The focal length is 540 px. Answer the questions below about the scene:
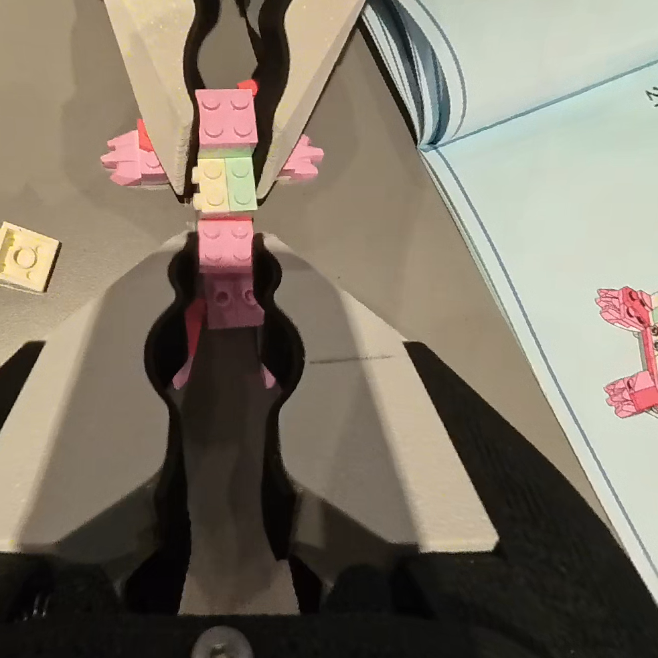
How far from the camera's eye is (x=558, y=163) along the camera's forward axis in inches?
8.07

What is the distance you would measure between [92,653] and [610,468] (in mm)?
184

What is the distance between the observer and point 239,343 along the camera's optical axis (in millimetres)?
163

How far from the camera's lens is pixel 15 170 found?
14.6 centimetres

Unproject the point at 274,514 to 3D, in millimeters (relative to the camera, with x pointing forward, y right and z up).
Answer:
(79, -9, -26)

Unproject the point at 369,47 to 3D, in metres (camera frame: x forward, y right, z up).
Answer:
(0.190, 0.013, 0.101)

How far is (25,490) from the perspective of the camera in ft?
0.21

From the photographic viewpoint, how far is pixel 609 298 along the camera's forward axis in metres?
0.20

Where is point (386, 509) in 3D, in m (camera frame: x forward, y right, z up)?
(0.073, 0.006, -0.022)

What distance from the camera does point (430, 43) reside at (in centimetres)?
16.3

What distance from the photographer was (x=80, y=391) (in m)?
0.08

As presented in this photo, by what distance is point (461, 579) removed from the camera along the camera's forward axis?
2.63 inches

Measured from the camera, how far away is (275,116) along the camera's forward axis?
5.52 inches
